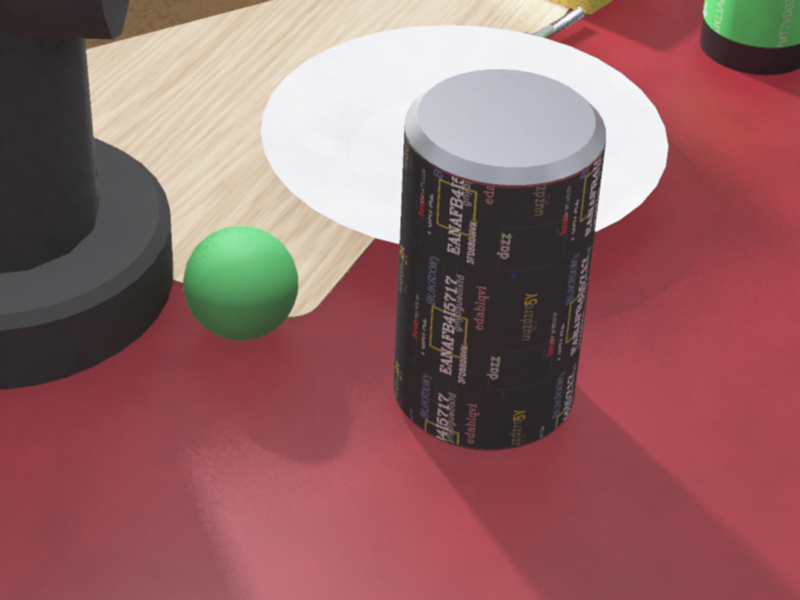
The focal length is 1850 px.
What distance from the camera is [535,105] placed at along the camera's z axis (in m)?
0.60

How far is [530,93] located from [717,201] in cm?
19.1

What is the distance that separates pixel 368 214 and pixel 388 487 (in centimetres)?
14.1

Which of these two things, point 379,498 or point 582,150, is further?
point 379,498

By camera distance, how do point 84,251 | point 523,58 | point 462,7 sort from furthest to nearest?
point 462,7, point 523,58, point 84,251

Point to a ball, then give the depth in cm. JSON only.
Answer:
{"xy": [240, 283], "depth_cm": 66.5}

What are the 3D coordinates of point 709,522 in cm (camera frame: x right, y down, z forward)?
(10.6, 7.6, 62.9)

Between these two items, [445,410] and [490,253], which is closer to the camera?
[490,253]

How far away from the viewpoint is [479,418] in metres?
0.64

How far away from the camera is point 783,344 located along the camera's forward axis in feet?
2.31

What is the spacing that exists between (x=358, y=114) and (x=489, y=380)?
21.5cm

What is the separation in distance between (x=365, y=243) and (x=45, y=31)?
0.18 meters

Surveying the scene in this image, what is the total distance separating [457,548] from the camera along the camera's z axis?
2.021 feet

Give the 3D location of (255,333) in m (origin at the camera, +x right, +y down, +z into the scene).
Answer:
(-0.053, 0.012, 0.677)

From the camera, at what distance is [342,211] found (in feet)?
2.41

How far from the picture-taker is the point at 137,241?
682mm

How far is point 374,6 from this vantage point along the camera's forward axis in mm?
890

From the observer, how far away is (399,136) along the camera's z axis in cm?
79.7
